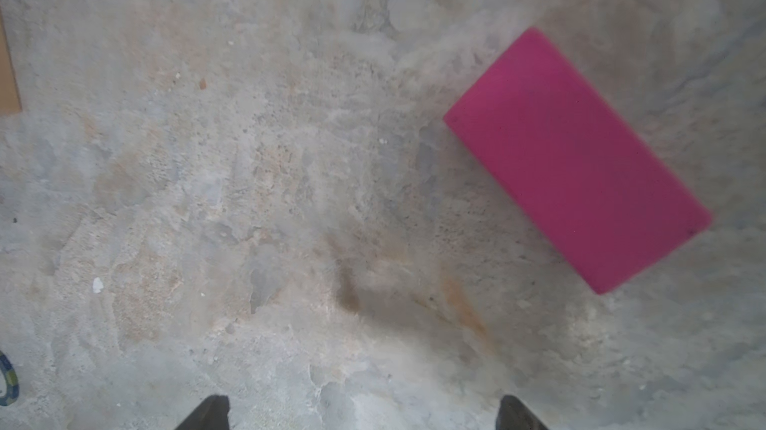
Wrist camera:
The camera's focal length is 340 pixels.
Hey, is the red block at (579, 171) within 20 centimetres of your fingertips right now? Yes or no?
yes

